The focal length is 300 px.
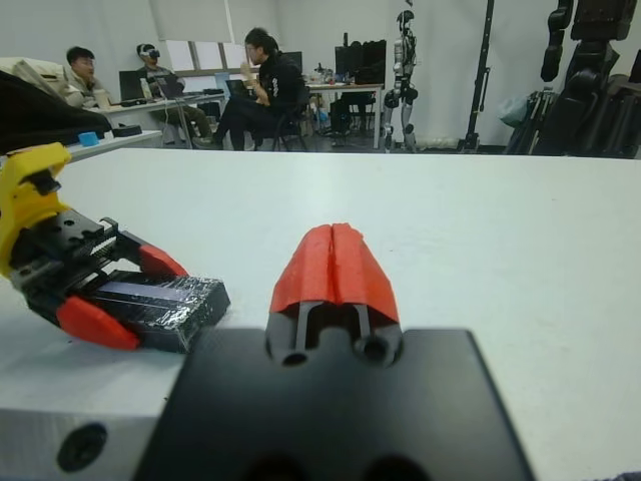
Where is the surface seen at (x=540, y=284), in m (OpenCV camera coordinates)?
(0.166, 0.019, 0.235)

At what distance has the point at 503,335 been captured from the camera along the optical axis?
19.5 cm

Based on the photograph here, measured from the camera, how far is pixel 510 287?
0.235m

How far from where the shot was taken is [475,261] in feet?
0.876

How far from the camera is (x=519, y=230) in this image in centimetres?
30.7

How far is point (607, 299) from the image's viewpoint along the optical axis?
8.49 inches

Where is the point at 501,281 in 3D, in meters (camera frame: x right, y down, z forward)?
(0.139, 0.017, 0.242)

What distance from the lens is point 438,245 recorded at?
0.969ft

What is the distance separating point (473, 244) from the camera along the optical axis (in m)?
0.291

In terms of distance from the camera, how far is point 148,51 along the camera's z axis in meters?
2.434

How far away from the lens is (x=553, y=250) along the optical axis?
0.897 ft
